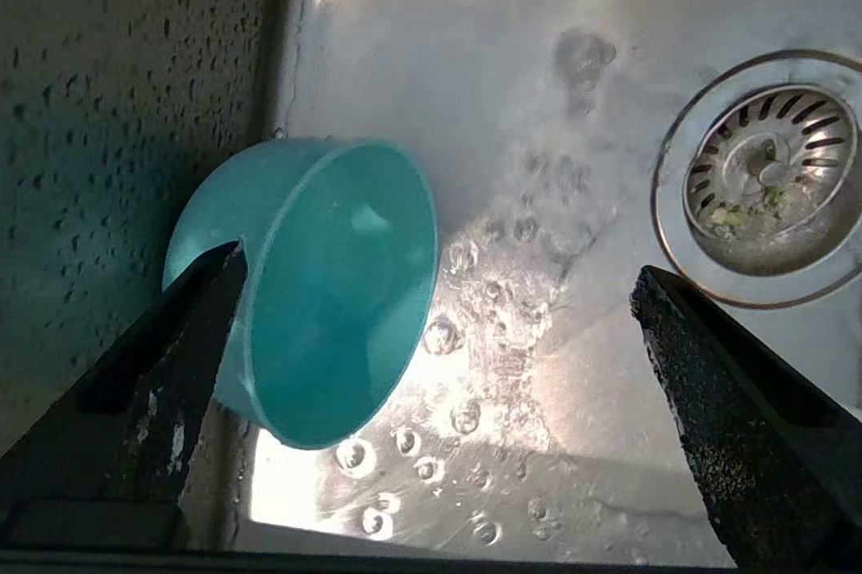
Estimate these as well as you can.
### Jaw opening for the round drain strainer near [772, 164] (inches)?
2.9 inches.

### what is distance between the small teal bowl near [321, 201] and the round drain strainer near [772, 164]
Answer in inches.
8.5 inches.

